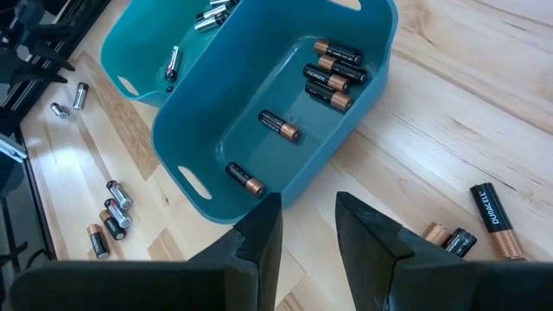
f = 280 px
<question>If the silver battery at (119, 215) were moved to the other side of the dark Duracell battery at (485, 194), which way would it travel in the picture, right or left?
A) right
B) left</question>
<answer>A)</answer>
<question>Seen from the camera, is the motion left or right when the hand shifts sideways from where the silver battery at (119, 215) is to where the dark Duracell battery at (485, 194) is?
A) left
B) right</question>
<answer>B)</answer>
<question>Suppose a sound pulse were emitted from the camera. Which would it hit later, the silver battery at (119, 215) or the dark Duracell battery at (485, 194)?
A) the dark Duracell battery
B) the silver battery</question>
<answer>B)</answer>
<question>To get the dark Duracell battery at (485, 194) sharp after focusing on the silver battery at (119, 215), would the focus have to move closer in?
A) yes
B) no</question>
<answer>A)</answer>
